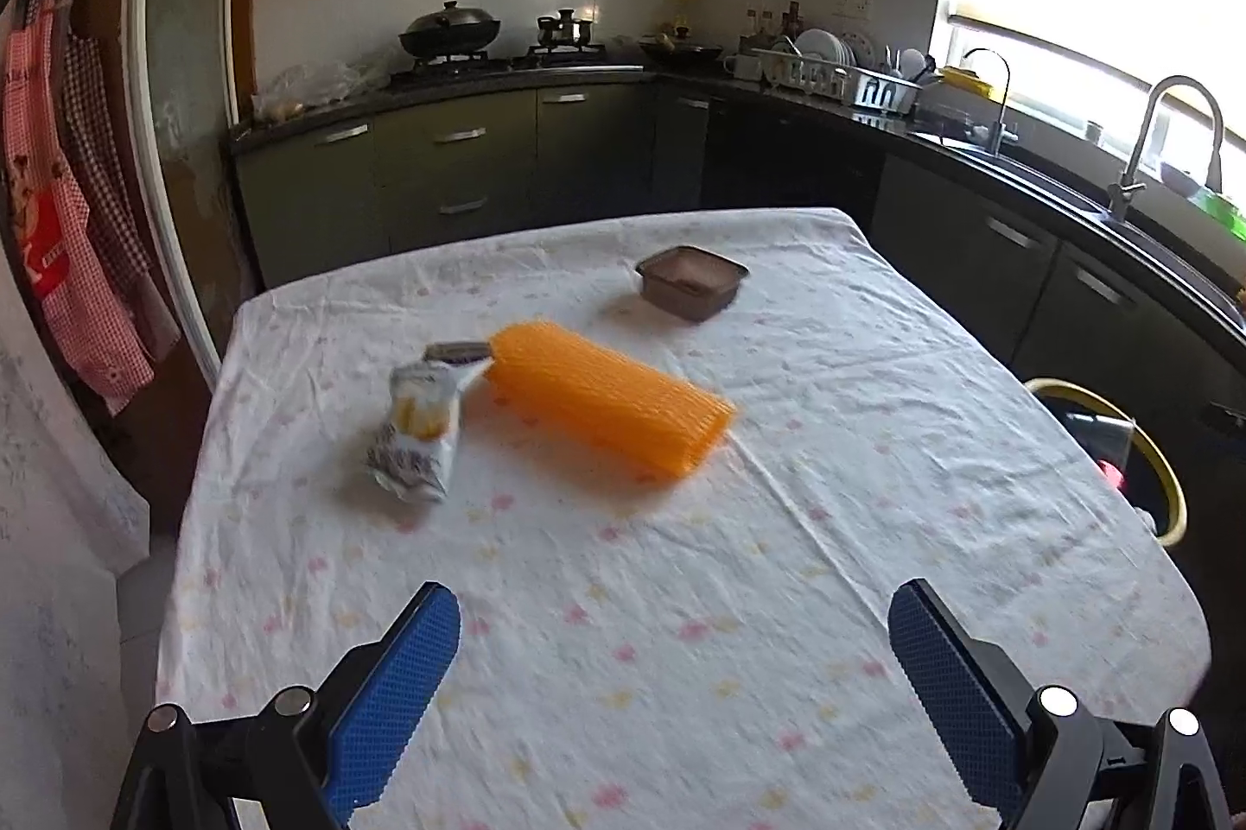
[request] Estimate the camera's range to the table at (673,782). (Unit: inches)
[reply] Roughly 6 in.
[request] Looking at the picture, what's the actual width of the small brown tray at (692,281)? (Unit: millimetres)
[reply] Roughly 75 mm.
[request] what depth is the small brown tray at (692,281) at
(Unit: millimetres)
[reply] Roughly 371 mm.
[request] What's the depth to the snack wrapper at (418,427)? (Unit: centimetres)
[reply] Roughly 24 cm.
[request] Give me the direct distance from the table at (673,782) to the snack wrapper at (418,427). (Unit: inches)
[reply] Roughly 8 in.
